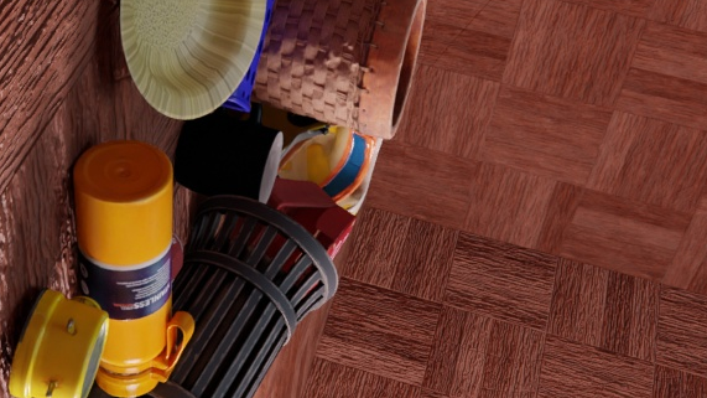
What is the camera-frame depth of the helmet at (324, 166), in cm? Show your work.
Edges: (252, 119), (377, 160)
Actual size across the line of sight ~ 16.2 cm
Apparent size = sqrt((377 - 252)**2 + (160 - 119)**2) = 132 px
Focal length ~ 1140 px
Distance = focal length * actual size / apparent size = 1140 * 16.2 / 132 = 139.9 cm
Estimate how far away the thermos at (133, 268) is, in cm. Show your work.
Edges: (116, 140), (150, 391)
Actual size across the line of sight ~ 20.6 cm
Apparent size = sqrt((150 - 116)**2 + (391 - 140)**2) = 253 px
Distance = focal length * actual size / apparent size = 1140 * 20.6 / 253 = 92.8 cm
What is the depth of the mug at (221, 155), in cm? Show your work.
Edges: (173, 155), (281, 155)
Actual size across the line of sight ~ 11.2 cm
Apparent size = 281 - 173 = 108 px
Distance = focal length * actual size / apparent size = 1140 * 11.2 / 108 = 118.2 cm
